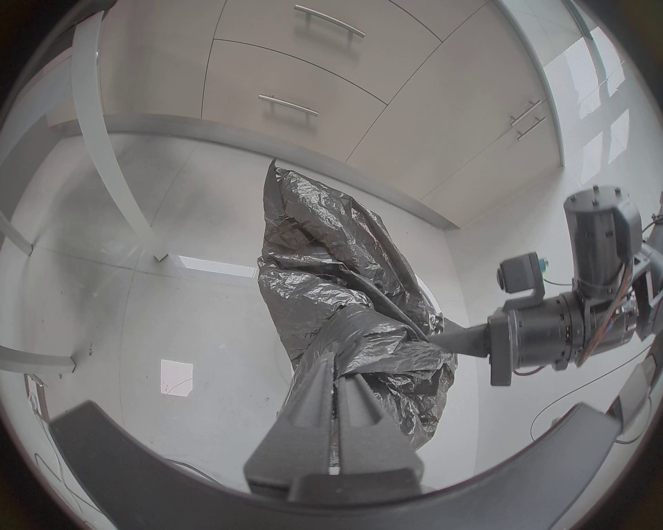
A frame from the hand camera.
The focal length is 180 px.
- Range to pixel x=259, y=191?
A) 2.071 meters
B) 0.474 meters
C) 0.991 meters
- B
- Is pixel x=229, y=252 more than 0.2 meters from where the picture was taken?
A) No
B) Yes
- B
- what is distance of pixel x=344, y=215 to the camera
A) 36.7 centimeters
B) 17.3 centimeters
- B
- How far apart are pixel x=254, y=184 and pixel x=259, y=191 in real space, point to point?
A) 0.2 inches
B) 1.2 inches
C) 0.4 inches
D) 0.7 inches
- B
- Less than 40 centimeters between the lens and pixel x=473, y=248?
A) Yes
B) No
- B
